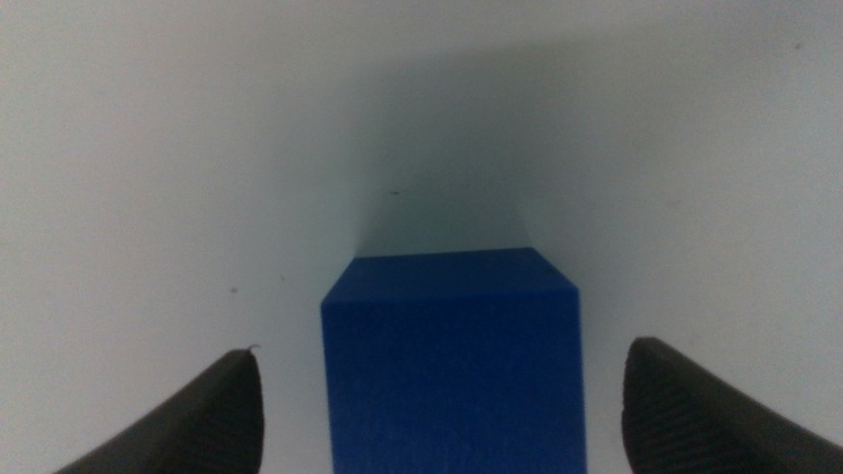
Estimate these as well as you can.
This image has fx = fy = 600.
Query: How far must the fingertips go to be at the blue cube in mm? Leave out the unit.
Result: 14
